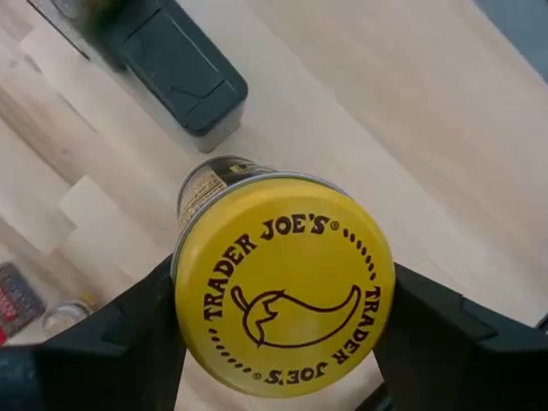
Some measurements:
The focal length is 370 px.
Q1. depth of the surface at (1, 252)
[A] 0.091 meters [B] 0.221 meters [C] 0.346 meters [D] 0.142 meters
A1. [C]

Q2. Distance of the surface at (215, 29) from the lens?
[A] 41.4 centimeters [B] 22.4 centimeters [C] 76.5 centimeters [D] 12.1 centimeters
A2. [B]

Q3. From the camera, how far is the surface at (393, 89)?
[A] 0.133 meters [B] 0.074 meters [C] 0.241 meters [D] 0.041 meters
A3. [C]

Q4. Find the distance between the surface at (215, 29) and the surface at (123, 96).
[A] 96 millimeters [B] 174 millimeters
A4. [B]

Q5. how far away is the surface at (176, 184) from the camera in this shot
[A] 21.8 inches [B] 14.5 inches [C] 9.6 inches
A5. [B]

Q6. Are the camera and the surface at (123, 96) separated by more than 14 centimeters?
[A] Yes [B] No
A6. [A]

